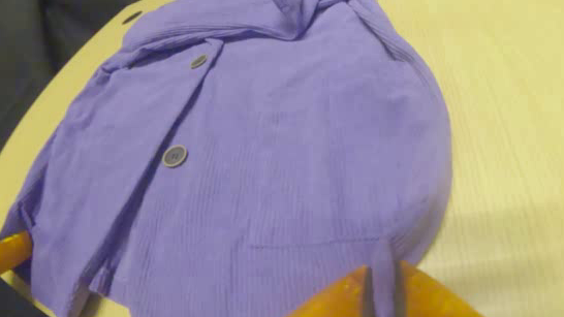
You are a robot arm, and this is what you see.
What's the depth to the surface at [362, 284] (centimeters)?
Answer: 12.4 centimeters
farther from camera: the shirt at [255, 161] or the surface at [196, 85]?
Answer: The surface at [196, 85]
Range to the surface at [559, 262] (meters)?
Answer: 0.107 meters
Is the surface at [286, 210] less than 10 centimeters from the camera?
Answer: No
